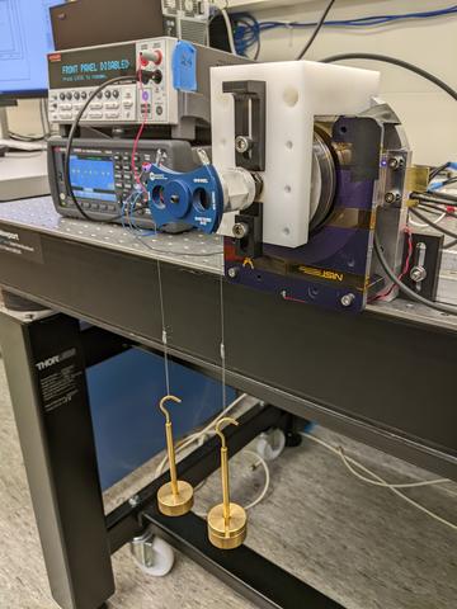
Q1. Is the brass weight at pixel 226,511 located more distant from the camera compared to the white plastic mount block?
(A) Yes
(B) No
A1. A

Q2. which one is more distant pixel 437,387 or the black cable at pixel 72,136
(A) pixel 437,387
(B) the black cable at pixel 72,136
A2. B

Q3. Which has the larger depth value, pixel 395,429 or pixel 118,211?
(A) pixel 395,429
(B) pixel 118,211
A3. B

Q4. Please compute the straight-line distance between the white plastic mount block at pixel 288,131 and the black cable at pixel 72,136.
(A) 355 mm
(B) 185 mm
A4. A

Q5. Report the depth value at pixel 427,433.
(A) 619 mm
(B) 1089 mm
(C) 3376 mm
(D) 1918 mm
A5. A

